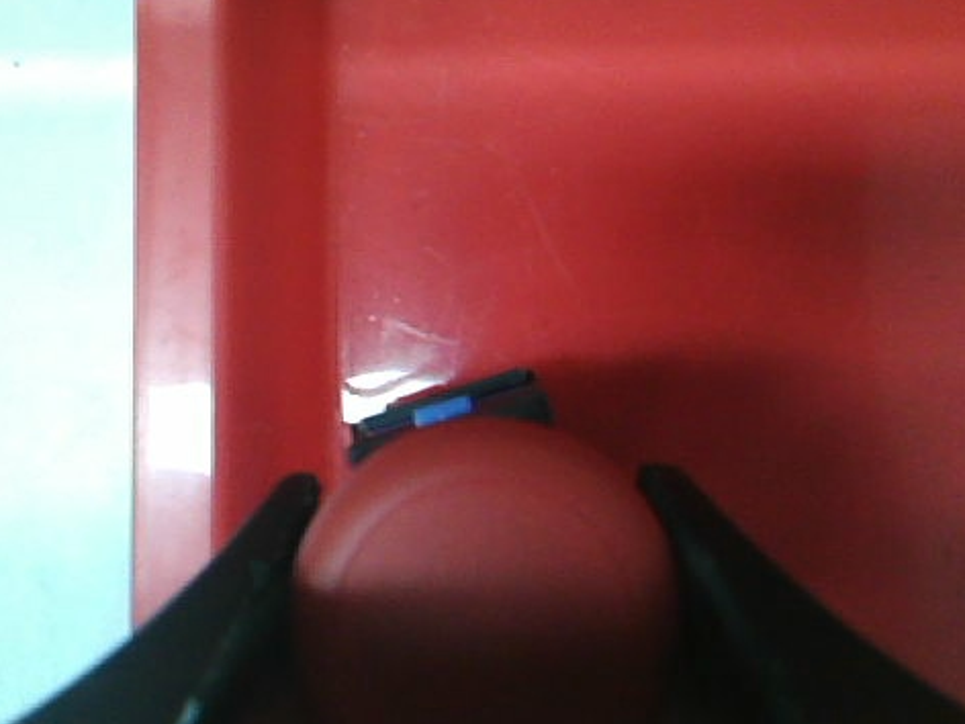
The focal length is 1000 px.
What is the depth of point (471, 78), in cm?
17.6
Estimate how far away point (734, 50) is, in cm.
17.6
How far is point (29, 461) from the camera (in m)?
0.176
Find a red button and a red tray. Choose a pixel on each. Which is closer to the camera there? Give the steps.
Red button: pixel (483, 606), depth ~ 9.1 cm
Red tray: pixel (749, 176), depth ~ 17.5 cm
Depths: 9.1 < 17.5
Answer: red button
